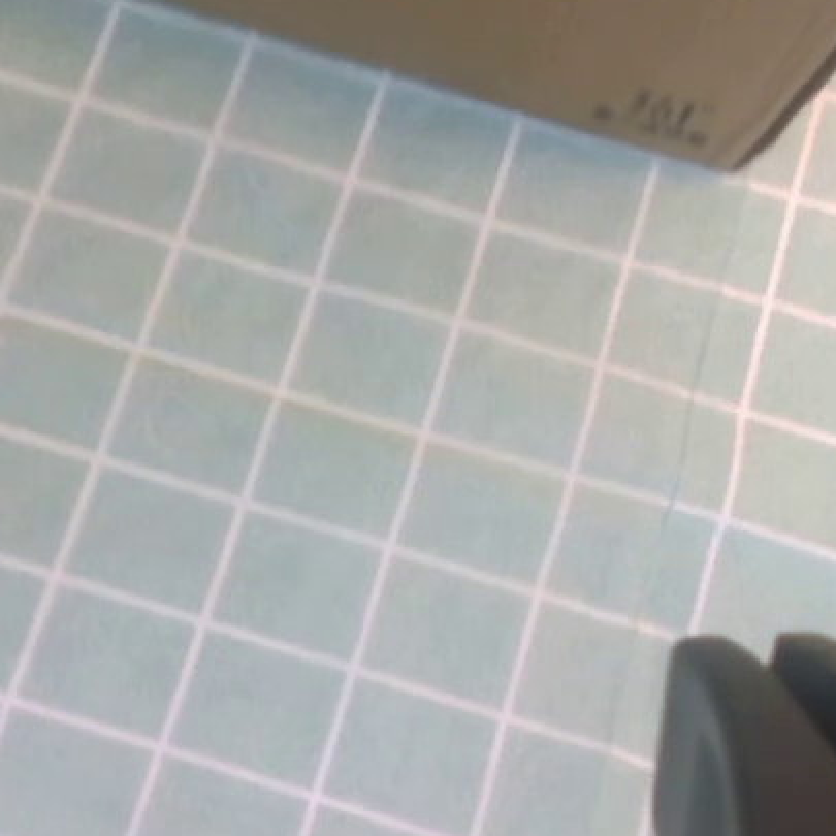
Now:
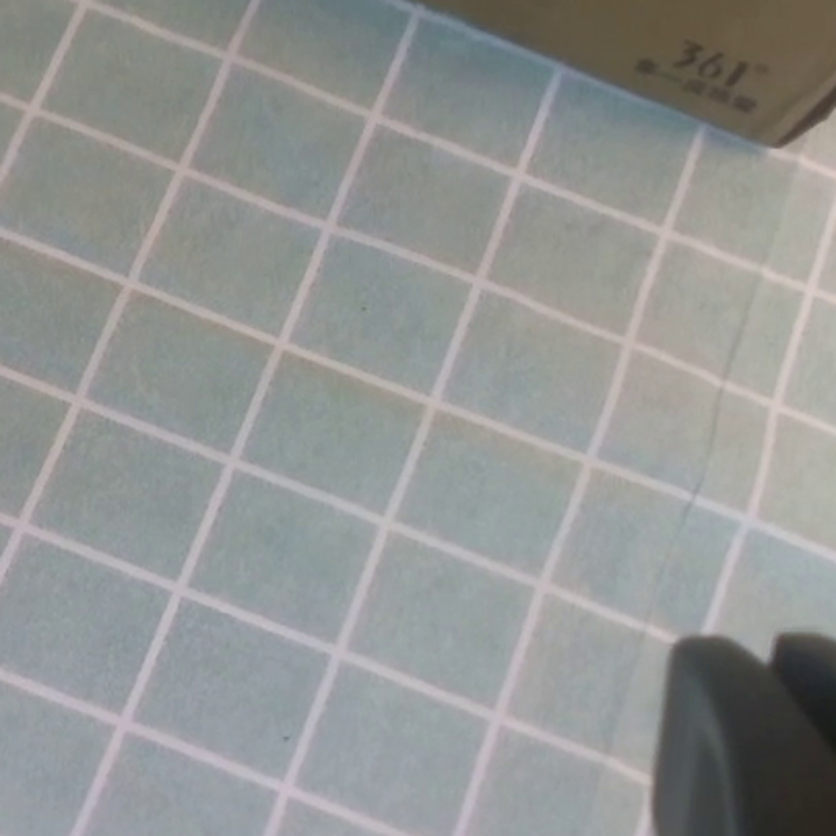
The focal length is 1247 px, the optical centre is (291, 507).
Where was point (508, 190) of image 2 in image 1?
[479, 236]
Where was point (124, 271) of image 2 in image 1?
[133, 338]
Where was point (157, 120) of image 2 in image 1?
[153, 199]
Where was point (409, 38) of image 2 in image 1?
[378, 105]
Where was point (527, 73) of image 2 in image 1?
[490, 127]
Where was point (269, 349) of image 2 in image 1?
[270, 398]
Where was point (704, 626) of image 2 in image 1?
[692, 621]
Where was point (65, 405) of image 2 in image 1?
[87, 464]
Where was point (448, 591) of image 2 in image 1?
[451, 605]
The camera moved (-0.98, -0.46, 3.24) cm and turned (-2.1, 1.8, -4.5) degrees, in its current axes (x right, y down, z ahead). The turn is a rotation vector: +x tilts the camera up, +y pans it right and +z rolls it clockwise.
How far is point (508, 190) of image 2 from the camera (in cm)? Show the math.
Same point in image 1: (479, 236)
Lens distortion: small
With the camera's turn undone = (479, 236) rotated by (2.1, -1.8, 4.5) degrees = (463, 203)
Parallax in x = 463 - 508 = -45 px
Pixels from centre = 463 - 291 = 172 px
Depth = (focal length · move right - pixels from centre · move ahead) / parallax = (1247 · (-0.98) - 172 · 3.24) / (-45) = (-1222.06 - 557.28) / (-45) = -1779.34 / (-45) = 39.5 cm
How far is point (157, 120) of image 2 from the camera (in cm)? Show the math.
Same point in image 1: (153, 199)
Lens distortion: small
With the camera's turn undone = (153, 199) rotated by (2.1, -1.8, 4.5) degrees = (138, 137)
Parallax in x = 138 - 157 = -19 px
Pixels from centre = 138 - 291 = -153 px
Depth = (focal length · move right - pixels from centre · move ahead) / parallax = (1247 · (-0.98) - (-153) · 3.24) / (-19) = (-1222.06 - (-495.72)) / (-19) = -726.34 / (-19) = 38.2 cm
